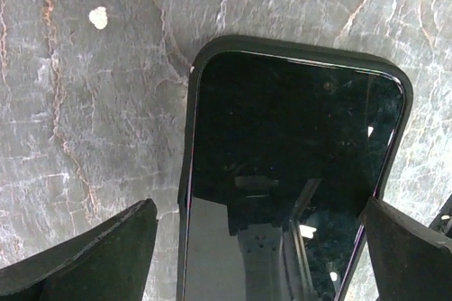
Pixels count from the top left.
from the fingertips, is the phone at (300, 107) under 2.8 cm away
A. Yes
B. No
B
